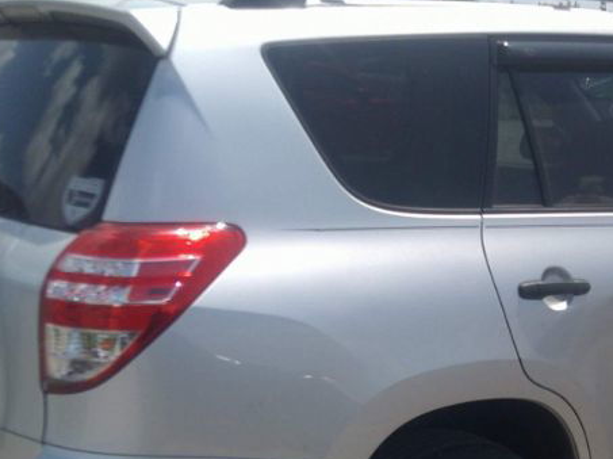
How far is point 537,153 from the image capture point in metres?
3.24

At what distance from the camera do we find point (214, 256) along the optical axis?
254 centimetres

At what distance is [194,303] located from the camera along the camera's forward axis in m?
2.48

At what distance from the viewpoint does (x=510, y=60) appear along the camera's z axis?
325 cm

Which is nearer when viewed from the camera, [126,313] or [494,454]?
[126,313]

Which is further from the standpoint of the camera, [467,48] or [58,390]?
[467,48]

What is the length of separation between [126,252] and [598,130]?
1.56 meters

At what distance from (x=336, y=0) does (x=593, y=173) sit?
862 mm

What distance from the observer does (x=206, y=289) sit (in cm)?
250

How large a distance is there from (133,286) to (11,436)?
45 centimetres

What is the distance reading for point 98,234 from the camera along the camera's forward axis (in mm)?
2560

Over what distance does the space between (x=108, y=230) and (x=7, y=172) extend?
54 centimetres

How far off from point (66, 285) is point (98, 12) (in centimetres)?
72

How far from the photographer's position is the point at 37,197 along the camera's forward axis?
2815mm

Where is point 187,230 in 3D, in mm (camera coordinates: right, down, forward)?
(-245, 5, 2553)

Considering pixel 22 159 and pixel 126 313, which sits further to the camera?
pixel 22 159

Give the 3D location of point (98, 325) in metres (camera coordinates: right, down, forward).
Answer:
(-0.42, 0.20, 2.47)

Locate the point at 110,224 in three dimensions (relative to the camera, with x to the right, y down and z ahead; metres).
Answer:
(-0.40, -0.01, 2.56)

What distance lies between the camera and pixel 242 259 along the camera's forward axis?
8.43ft

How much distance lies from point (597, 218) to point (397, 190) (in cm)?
69

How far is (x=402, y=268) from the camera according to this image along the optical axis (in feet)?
9.12
